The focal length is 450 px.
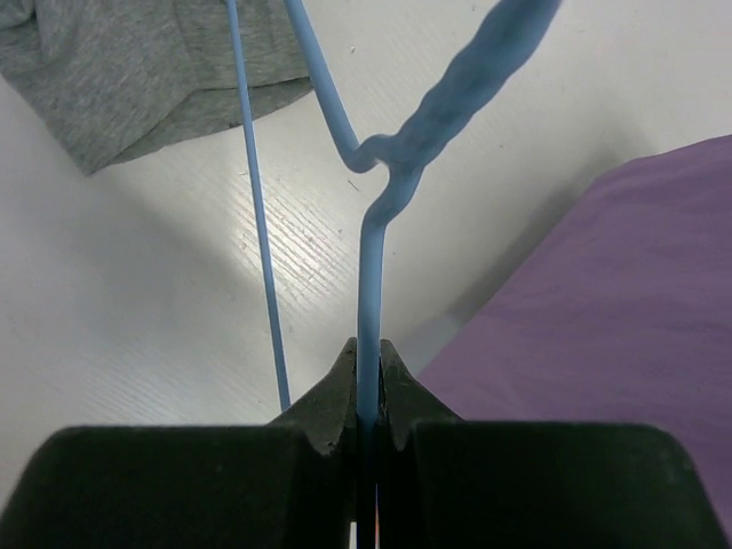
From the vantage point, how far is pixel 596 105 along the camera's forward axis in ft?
1.12

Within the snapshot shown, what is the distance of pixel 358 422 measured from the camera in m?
0.09

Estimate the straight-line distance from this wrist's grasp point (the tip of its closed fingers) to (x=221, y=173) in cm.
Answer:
15.8

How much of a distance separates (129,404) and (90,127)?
150 millimetres

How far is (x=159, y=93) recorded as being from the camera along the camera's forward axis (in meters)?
0.24

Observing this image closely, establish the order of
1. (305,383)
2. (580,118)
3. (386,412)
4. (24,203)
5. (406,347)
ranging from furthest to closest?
(580,118) > (406,347) > (305,383) > (24,203) > (386,412)

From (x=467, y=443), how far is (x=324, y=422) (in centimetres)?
5.0

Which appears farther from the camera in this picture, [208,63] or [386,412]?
[208,63]

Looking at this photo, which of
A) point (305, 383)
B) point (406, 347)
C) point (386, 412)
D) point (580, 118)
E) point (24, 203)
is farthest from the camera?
point (580, 118)

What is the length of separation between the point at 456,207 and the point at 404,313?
0.267 ft

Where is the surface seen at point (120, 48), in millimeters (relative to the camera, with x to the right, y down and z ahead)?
(-130, -119, 230)

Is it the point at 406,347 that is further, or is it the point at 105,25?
the point at 406,347

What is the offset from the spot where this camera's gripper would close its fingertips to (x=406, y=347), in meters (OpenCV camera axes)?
(0.026, 0.024, 0.159)

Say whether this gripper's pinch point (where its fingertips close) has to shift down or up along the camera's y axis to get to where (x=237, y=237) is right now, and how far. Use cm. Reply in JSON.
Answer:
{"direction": "up", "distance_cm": 4.7}

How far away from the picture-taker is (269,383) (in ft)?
0.91

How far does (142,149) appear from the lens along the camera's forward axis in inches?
9.37

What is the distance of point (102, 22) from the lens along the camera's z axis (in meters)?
0.23

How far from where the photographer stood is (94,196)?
234 mm

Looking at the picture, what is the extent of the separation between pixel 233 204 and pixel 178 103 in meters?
0.06

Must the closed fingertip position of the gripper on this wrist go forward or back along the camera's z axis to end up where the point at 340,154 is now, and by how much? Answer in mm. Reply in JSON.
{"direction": "forward", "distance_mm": 122}

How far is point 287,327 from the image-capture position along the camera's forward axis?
277 mm

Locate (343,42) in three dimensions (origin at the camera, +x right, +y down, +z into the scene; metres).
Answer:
(-0.017, -0.142, 0.270)

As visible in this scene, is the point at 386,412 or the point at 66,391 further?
the point at 66,391

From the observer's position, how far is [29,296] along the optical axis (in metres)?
0.23

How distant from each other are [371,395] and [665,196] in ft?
0.74

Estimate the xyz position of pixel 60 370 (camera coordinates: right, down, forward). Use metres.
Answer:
(-0.166, 0.049, 0.237)

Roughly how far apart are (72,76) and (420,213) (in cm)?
20.7
